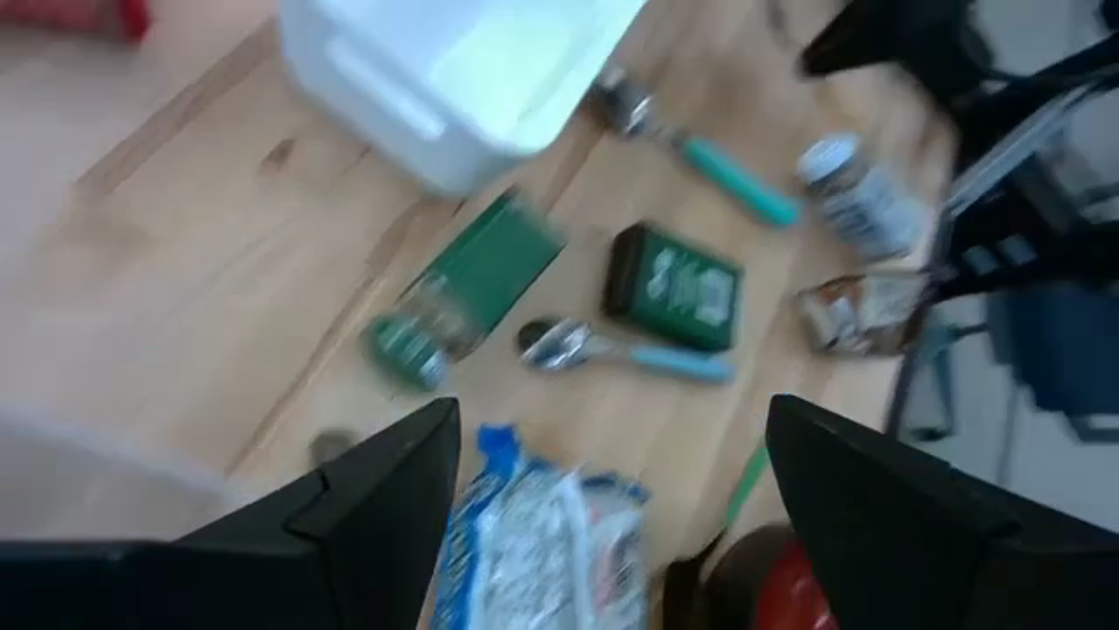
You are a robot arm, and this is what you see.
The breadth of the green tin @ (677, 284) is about 61 millimeters.
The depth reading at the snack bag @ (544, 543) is 245 millimeters.
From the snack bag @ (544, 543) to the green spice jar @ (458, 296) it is 115 millimeters.
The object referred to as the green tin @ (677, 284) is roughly 87 millimeters long.
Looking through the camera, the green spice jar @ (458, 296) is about 259 millimeters away.
